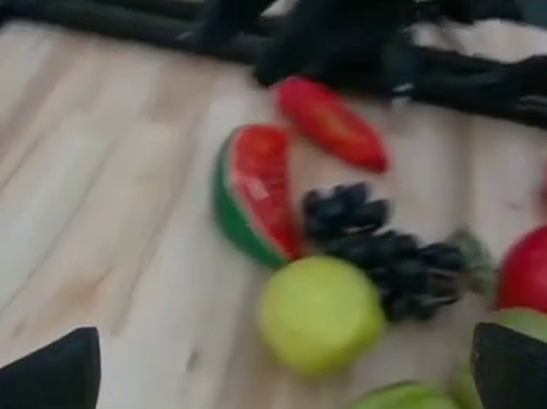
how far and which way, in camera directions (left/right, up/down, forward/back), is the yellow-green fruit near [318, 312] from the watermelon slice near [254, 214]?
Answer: Right by 3.5 centimeters, down by 6.3 centimeters, back by 7.6 centimeters.
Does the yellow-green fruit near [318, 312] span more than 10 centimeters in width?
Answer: No.
